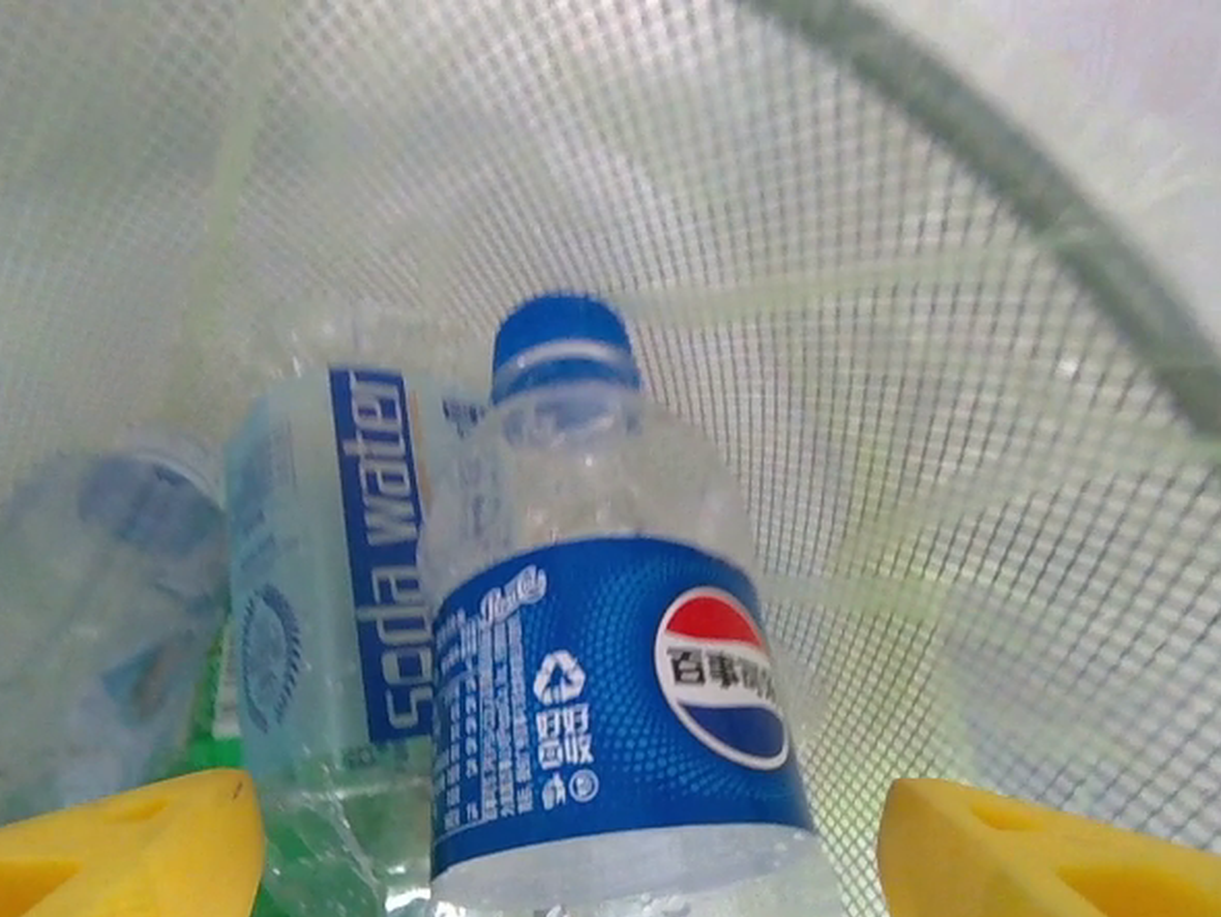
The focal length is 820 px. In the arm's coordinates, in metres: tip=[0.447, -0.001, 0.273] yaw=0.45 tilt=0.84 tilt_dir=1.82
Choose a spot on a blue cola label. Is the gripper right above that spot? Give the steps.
Blue cola label: pixel (609, 686)
Spot straight below the gripper: (571, 818)
Error right in the picture ≈ 0.004 m
Error up in the picture ≈ 0.015 m
Picture right, in the arm's axes = (cos(yaw), sin(yaw)) = (cos(0.45), sin(0.45)) = (0.900, 0.435)
Picture up, in the arm's axes = (-sin(yaw), cos(yaw)) = (-0.435, 0.900)
Move = error right * picture right + error up * picture up = 0.004 * (0.900, 0.435) + 0.015 * (-0.435, 0.900) = (-0.003, 0.015) m
Goal = tip + move = (0.447, -0.001) + (-0.003, 0.015) = (0.444, 0.014) m
Length of the move = sqrt((-0.003)^2 + 0.015^2) = 0.015 m
Lined up (within 0.02 m)? 0.015 < 0.02, so yes
